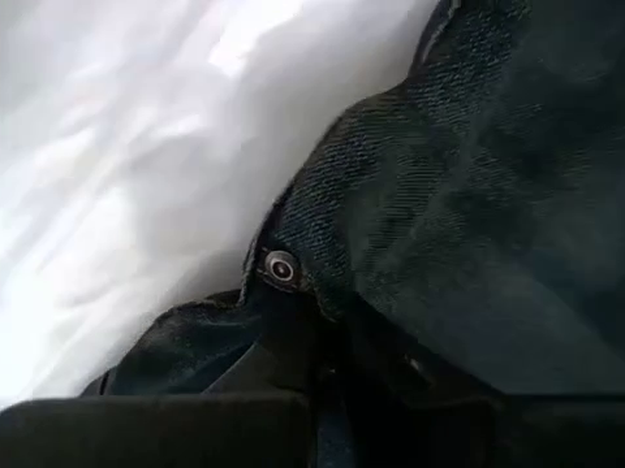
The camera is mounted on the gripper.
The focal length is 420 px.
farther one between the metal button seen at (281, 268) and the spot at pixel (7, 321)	the spot at pixel (7, 321)
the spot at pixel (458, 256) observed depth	4.5 inches
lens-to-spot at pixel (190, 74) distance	4.4 inches
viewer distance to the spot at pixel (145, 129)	4.5 inches
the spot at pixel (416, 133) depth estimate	4.0 inches
